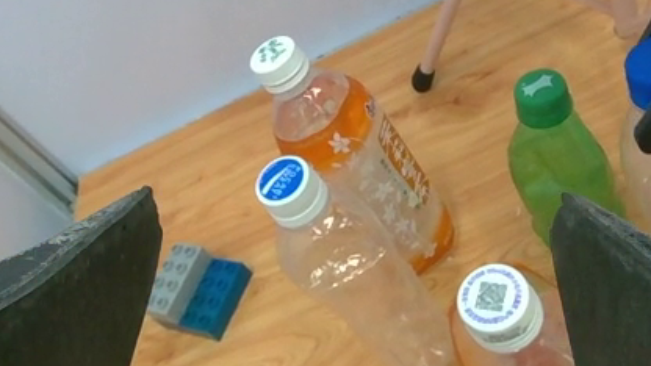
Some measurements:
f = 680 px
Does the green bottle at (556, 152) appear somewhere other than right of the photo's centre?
no
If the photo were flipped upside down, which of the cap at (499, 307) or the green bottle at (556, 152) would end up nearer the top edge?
the cap
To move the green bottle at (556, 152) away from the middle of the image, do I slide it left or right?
right
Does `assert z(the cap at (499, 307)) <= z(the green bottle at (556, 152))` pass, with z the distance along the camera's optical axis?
yes
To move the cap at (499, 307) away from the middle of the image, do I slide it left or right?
right
